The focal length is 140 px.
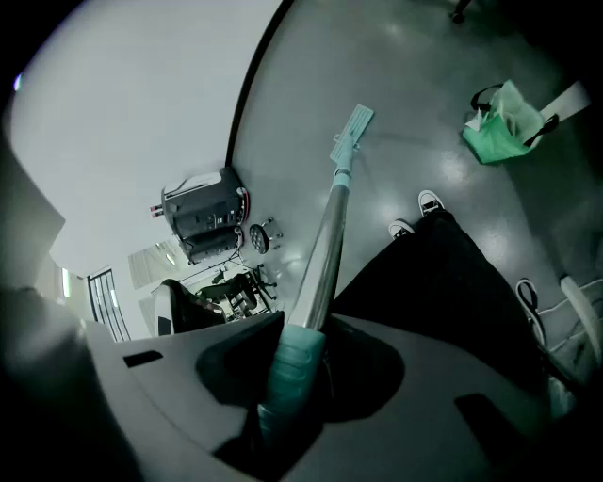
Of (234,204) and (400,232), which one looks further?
(234,204)

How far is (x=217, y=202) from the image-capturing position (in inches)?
62.14

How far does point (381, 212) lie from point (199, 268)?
2876mm

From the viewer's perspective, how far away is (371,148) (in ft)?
2.093

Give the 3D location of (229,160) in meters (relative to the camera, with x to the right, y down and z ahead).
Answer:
(-1.071, -1.259, 1.830)

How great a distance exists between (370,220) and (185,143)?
2095 mm

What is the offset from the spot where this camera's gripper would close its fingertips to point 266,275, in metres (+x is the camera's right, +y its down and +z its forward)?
(-0.578, 0.472, 2.232)

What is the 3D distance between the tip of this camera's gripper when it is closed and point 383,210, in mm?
811

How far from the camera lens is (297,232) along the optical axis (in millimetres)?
1348

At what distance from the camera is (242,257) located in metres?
2.977

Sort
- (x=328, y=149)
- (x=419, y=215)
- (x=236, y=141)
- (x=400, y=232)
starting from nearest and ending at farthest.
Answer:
(x=419, y=215), (x=400, y=232), (x=328, y=149), (x=236, y=141)

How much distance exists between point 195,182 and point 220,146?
22.70 inches

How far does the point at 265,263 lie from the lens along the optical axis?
2.171 metres

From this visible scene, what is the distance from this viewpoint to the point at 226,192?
5.483 ft

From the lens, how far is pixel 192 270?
2238 millimetres

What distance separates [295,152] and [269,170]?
0.404 m

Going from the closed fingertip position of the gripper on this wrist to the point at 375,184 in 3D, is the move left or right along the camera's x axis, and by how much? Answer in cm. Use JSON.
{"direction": "right", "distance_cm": 42.0}

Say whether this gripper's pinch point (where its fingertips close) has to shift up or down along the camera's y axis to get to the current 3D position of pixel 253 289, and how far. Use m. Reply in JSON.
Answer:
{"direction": "down", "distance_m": 0.707}

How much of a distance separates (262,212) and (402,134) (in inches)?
60.89

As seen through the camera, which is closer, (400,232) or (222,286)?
(400,232)

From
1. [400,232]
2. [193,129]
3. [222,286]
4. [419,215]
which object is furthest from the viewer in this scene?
[222,286]

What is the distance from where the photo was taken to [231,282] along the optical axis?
2035 millimetres

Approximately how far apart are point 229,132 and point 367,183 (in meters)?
1.825

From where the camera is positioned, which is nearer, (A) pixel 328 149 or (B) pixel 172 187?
(A) pixel 328 149

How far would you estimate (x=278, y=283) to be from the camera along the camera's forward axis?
208.7cm

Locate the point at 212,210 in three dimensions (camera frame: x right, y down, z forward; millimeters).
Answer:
(-1107, -426, 1599)

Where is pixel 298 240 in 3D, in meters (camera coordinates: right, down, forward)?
(-0.026, -0.036, 1.373)
